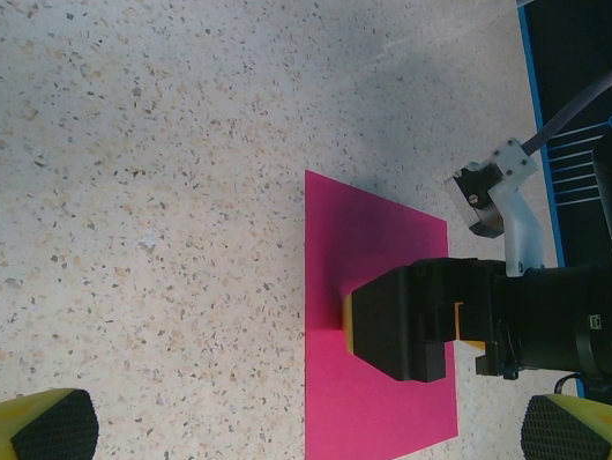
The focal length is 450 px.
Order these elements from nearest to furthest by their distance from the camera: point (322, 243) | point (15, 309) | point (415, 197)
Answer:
point (15, 309) < point (322, 243) < point (415, 197)

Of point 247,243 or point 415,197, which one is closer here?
point 247,243

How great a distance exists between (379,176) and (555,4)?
1.997 ft

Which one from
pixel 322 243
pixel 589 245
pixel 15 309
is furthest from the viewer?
pixel 589 245

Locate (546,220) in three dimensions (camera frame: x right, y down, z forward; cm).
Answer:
(35.7, -1.4, 66.6)

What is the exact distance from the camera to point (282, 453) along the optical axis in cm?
23.9

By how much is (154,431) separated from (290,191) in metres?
0.151

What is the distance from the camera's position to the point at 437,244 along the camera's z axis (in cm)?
40.2

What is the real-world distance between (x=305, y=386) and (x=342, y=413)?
0.038m

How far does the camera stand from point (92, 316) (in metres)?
0.181

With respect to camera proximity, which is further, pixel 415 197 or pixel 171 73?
pixel 415 197

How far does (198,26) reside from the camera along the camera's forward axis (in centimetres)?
24.5

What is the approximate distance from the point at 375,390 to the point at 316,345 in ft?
0.224

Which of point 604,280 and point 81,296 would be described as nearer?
point 81,296

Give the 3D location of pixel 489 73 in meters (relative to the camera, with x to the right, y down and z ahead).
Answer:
(0.228, -0.195, 0.568)

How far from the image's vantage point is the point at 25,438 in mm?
71

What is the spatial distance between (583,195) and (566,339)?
0.580 m

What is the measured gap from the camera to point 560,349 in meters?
0.224

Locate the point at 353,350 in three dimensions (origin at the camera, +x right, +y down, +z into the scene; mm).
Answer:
(28, 70, 257)

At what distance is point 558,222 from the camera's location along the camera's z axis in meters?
0.721

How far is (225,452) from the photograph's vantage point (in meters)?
0.215

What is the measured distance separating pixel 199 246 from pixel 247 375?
7.1 cm

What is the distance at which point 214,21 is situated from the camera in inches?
9.98
